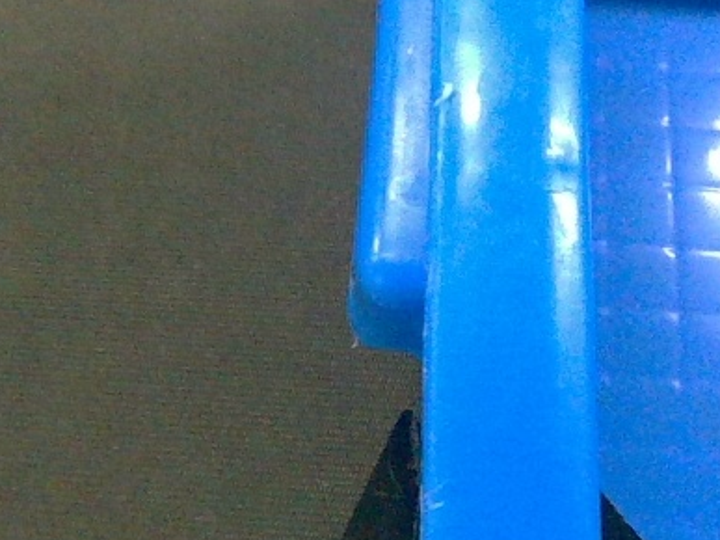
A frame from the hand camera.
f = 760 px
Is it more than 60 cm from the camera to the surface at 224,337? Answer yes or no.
no
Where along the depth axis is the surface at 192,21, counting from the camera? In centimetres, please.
Somewhere near 31.3 cm.
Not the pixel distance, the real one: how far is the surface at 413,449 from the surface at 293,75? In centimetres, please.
About 25.1 cm.
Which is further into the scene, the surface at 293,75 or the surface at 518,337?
The surface at 293,75 is the more distant one.
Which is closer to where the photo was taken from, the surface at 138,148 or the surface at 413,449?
Closer: the surface at 413,449
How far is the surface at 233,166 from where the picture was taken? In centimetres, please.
Close to 28.8 cm.
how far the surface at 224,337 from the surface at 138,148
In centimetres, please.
That's roughly 8.6 cm.
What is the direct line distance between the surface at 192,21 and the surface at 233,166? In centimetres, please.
approx 7.2 cm
